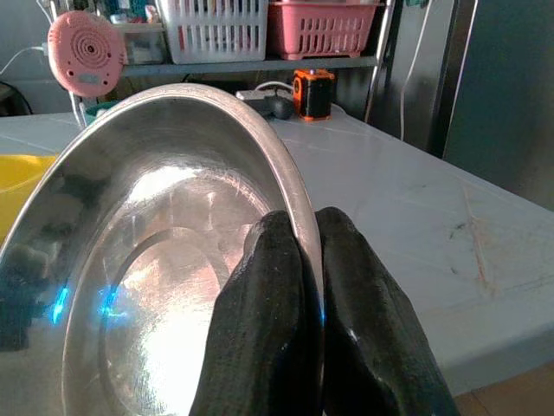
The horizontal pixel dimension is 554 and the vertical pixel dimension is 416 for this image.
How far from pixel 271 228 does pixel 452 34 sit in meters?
0.884

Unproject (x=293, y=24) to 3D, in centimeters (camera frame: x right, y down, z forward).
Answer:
(4.1, -41.4, 81.9)

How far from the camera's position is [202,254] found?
0.451 feet

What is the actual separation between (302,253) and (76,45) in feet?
2.558

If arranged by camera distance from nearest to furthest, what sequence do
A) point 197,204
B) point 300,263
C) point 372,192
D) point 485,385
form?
point 300,263
point 197,204
point 485,385
point 372,192

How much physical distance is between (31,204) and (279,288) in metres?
0.150

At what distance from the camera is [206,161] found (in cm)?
14.3

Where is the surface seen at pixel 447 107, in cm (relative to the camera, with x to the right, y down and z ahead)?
(40.2, -22.4, 82.4)

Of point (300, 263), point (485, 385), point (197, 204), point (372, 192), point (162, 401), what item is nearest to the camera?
point (300, 263)

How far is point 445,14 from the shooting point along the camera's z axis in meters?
0.776

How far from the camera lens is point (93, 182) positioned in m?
0.166

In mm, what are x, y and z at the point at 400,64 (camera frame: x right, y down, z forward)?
(320, -355, 905)

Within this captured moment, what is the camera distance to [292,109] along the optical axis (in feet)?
2.295

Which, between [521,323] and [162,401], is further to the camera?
[521,323]

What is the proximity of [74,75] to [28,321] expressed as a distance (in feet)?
2.196

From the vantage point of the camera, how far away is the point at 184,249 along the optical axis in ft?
0.474

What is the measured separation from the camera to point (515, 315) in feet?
0.814

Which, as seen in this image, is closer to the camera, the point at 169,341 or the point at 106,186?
the point at 169,341

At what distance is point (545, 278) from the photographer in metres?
0.283

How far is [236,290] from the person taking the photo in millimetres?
65

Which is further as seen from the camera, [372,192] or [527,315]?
[372,192]

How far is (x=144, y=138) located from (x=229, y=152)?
0.045 m

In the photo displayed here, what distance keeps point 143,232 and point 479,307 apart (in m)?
0.237
